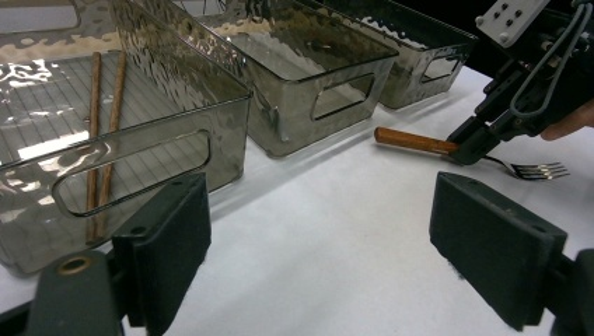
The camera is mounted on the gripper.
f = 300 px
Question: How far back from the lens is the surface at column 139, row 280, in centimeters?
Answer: It's 6.3 centimeters away.

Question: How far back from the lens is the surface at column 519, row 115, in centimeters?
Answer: It's 23.9 centimeters away.

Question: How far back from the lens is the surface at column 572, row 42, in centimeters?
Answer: It's 21.4 centimeters away.

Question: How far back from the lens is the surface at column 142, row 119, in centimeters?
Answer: It's 27.6 centimeters away.

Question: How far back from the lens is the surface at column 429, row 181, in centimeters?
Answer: It's 28.4 centimeters away.

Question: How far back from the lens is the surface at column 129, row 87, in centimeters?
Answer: It's 30.9 centimeters away.

